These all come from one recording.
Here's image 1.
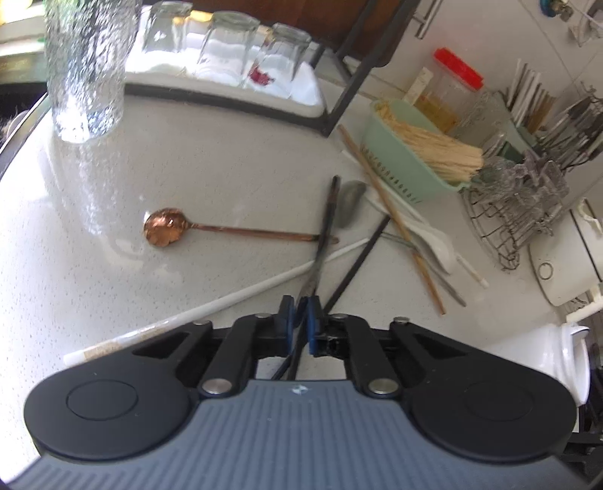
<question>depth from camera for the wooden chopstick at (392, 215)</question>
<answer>0.288m</answer>
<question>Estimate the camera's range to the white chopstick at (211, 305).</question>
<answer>0.172m</answer>
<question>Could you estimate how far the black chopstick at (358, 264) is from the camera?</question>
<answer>0.239m</answer>
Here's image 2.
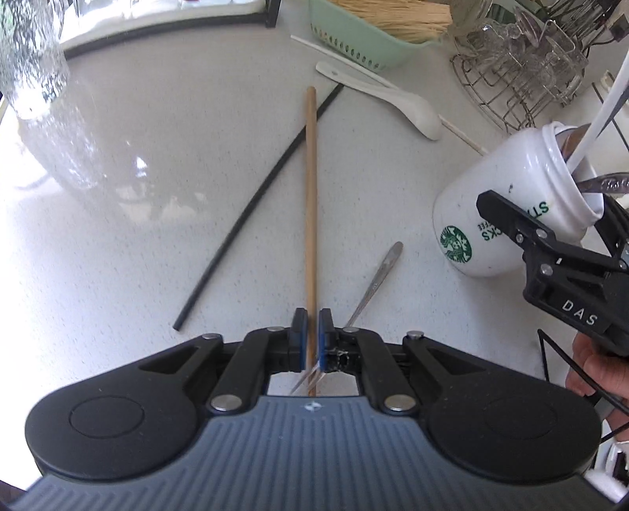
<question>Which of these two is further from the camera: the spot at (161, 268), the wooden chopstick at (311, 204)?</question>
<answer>the wooden chopstick at (311, 204)</answer>
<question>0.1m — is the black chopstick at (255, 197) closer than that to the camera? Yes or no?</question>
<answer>no</answer>
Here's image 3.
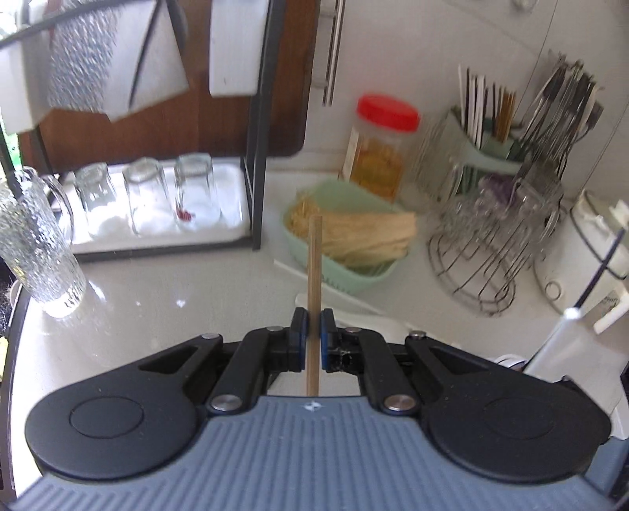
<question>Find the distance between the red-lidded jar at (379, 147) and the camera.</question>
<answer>0.393m</answer>
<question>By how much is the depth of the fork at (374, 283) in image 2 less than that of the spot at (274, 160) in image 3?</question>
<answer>0.279m</answer>
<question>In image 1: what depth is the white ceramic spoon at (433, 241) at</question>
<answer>0.283m</answer>
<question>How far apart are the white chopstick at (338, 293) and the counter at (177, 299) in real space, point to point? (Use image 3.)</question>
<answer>0.187m</answer>
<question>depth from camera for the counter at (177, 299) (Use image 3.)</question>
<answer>0.302m</answer>
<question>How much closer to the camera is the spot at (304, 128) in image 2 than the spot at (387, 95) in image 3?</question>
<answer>0.187m</answer>
